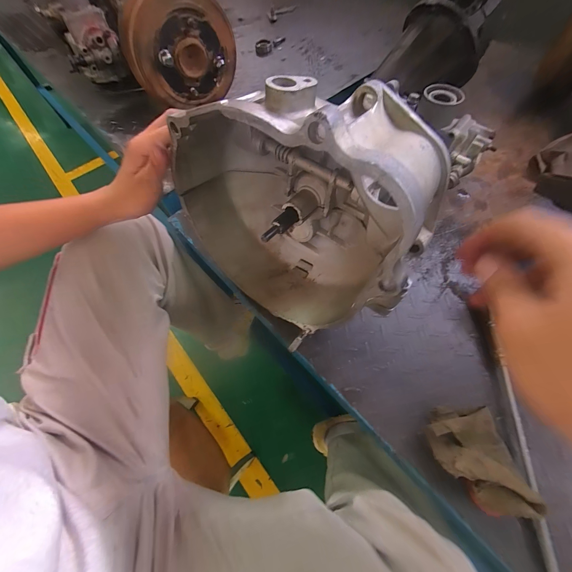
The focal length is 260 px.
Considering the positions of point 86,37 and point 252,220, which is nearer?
point 252,220

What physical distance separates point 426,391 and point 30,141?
115.87 inches

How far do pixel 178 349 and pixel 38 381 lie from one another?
0.675 metres

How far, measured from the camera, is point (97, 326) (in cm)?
39.4

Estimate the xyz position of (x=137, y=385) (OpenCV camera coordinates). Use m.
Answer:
(-0.238, 0.159, 0.416)

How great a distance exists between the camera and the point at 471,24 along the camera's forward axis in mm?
500

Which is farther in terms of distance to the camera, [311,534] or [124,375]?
[124,375]

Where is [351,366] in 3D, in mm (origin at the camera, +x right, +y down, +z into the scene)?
(93, 114, 367)

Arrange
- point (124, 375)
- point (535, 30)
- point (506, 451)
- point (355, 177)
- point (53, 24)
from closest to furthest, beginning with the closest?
point (355, 177) < point (506, 451) < point (124, 375) < point (53, 24) < point (535, 30)

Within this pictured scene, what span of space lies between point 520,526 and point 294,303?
35.6cm

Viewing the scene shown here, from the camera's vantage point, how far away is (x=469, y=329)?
15.26 inches

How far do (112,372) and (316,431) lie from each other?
0.498m

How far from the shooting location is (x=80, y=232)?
0.350 meters

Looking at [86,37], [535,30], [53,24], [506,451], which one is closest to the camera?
[506,451]

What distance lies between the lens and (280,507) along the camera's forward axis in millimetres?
315

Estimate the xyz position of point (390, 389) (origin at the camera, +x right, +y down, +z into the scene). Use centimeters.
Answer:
(14.2, 14.1, 35.3)

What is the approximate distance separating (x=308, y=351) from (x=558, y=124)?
807 millimetres

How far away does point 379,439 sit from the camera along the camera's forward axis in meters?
0.326

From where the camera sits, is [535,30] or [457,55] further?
[535,30]

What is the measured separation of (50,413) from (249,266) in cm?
35.3

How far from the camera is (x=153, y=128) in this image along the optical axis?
296mm

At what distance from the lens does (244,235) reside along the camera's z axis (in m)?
0.418

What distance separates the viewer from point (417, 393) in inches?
13.71
